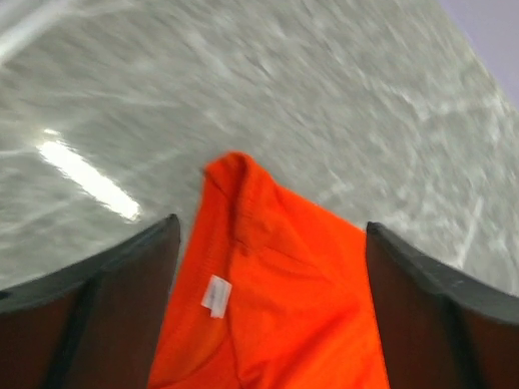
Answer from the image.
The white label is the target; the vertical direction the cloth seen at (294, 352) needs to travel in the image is up.
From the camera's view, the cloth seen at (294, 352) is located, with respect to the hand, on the right.
